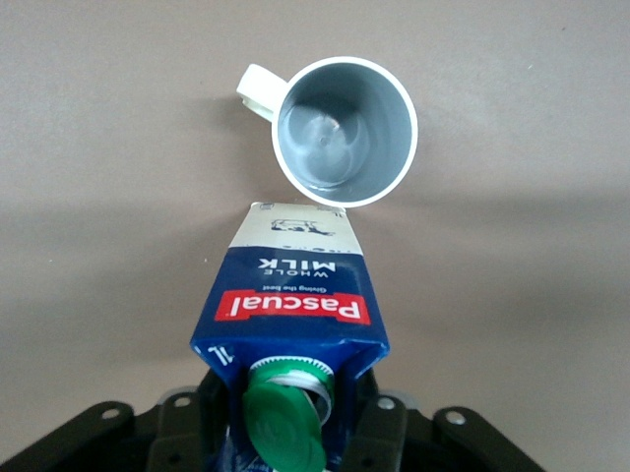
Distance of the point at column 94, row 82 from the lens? Roughly 27.7 centimetres.
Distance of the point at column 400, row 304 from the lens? Roughly 33.9 centimetres.
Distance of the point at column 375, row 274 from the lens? Roughly 33.1 centimetres.
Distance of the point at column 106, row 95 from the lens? Roughly 28.0 centimetres.
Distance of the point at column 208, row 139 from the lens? Roughly 29.4 centimetres.
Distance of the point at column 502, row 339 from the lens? Roughly 35.9 centimetres.
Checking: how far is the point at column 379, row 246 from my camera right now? Roughly 32.6 centimetres.
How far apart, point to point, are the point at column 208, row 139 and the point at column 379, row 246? Roughly 16.3 centimetres.
